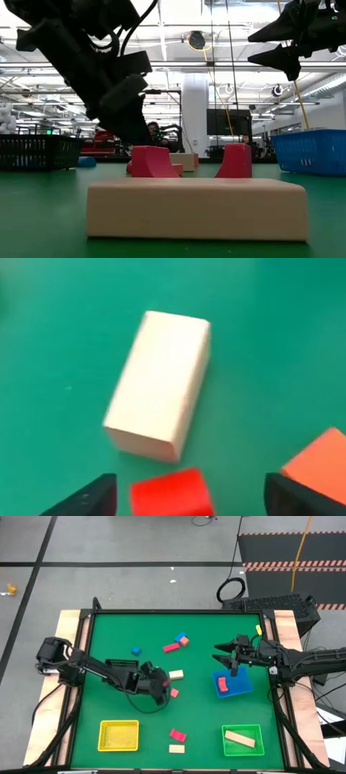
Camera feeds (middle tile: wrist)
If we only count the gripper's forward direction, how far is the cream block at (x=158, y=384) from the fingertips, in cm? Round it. 4 centimeters.
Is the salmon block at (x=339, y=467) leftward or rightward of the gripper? Right.
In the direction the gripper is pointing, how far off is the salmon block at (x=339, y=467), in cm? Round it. 2 centimeters.
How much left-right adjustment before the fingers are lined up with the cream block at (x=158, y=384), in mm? Left 11 millimeters.
